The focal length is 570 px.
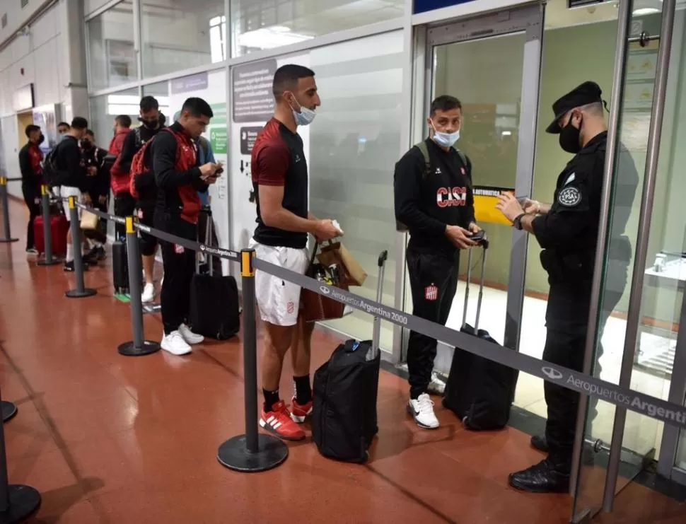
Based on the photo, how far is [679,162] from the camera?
239 cm

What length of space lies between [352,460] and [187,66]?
16.7 feet

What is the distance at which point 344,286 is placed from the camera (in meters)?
2.78

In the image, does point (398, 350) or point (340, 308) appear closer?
point (340, 308)

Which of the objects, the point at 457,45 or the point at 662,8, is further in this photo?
the point at 457,45

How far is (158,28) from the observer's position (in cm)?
689

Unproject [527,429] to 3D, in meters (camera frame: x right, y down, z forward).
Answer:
(0.99, 0.90, 3.08)

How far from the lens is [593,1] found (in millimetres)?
2707

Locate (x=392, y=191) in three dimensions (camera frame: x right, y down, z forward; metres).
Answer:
(0.34, -0.48, 3.92)

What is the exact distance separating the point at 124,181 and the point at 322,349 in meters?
2.47

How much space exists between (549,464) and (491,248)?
96.8 inches

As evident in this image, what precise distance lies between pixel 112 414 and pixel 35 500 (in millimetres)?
852

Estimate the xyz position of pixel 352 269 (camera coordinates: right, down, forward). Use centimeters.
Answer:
(5, 3, 273)

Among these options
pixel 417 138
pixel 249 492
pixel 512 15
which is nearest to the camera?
pixel 249 492

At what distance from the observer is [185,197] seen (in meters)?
3.87

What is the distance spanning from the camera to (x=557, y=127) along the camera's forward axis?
2449 millimetres

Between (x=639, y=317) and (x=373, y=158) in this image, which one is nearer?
(x=639, y=317)

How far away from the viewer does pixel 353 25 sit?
4.07m

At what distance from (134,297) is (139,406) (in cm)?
89

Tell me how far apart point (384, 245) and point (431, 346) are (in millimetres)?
1108

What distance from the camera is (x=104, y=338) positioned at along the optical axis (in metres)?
4.43

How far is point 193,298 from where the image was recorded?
4.30 metres

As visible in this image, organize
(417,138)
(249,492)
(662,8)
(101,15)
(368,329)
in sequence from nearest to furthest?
1. (662,8)
2. (249,492)
3. (417,138)
4. (368,329)
5. (101,15)
